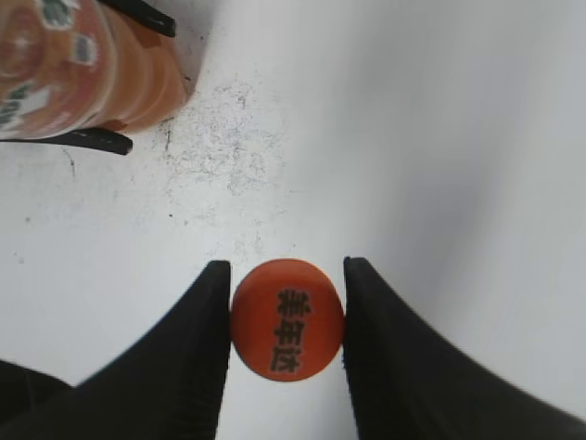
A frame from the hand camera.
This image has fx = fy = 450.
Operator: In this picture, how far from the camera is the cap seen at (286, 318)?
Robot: The camera is 4.4 inches from the cap seen at (286, 318).
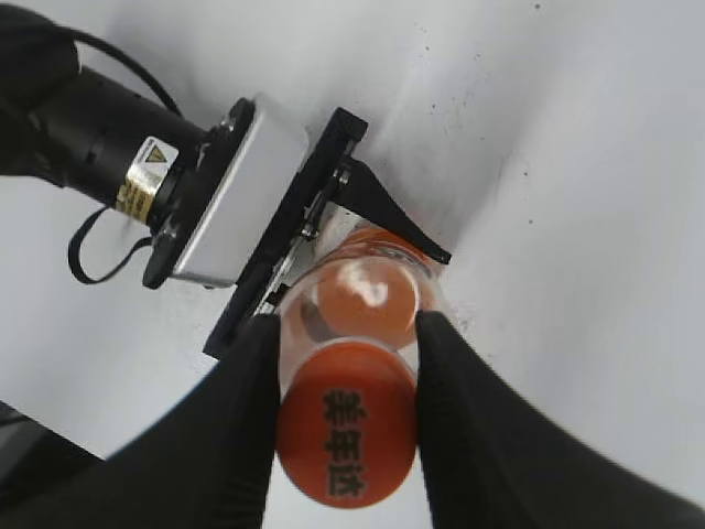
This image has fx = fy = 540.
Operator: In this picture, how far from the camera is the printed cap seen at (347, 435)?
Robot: The camera is 4.1 inches from the printed cap seen at (347, 435).
